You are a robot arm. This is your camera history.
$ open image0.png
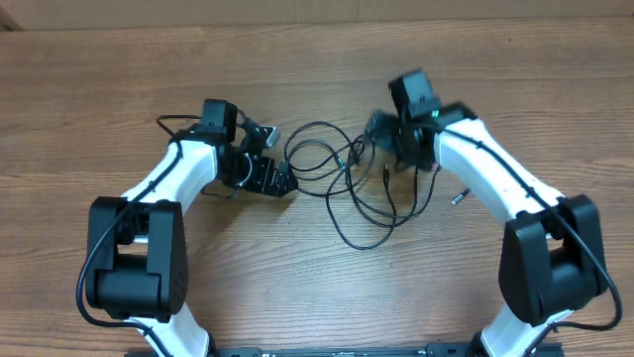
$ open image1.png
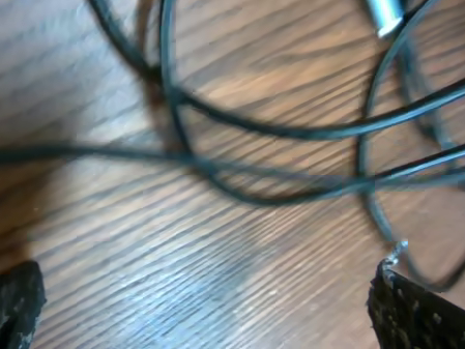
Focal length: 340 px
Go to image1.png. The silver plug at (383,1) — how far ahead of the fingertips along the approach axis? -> It's 100 mm.
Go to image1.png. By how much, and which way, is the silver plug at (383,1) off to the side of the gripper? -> Best guess: 80 mm right.
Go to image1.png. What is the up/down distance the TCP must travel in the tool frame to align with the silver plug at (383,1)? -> Approximately 72 mm up.
